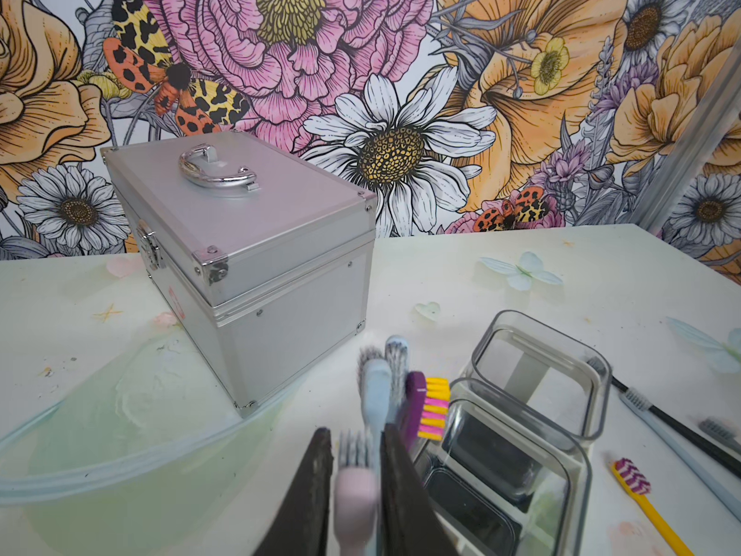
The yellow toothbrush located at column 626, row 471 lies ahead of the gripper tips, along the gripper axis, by 9.3 centimeters.
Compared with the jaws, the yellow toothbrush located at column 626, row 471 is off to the right.
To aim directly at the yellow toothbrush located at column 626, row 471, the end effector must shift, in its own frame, down.
